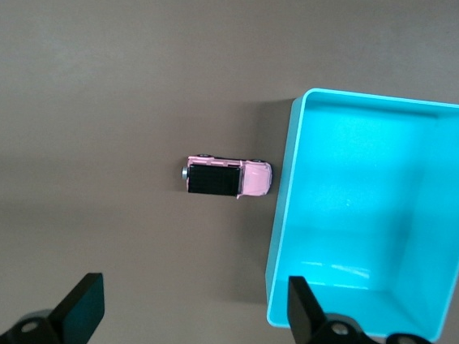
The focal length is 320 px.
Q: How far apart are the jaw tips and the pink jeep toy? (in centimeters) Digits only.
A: 28.7
